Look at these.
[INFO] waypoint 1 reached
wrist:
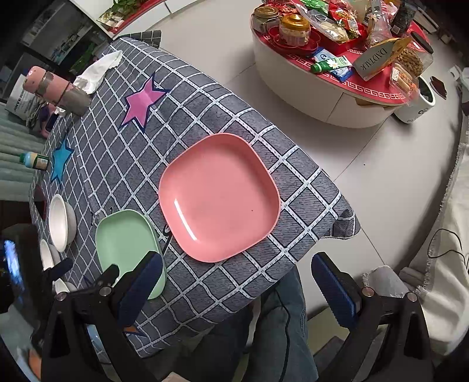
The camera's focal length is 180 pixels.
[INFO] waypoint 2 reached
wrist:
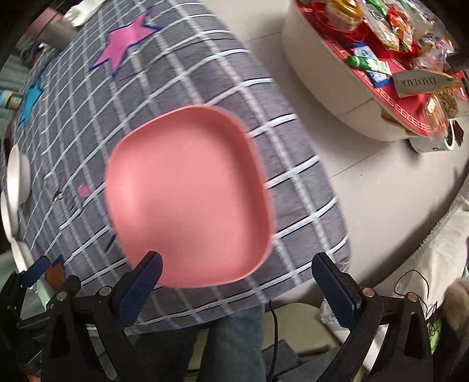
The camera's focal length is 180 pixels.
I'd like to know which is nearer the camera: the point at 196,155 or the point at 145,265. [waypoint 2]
the point at 145,265
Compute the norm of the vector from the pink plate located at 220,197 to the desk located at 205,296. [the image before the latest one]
0.148 m
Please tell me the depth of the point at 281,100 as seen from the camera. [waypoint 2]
0.171 m
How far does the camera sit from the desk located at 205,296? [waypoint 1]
0.237 m
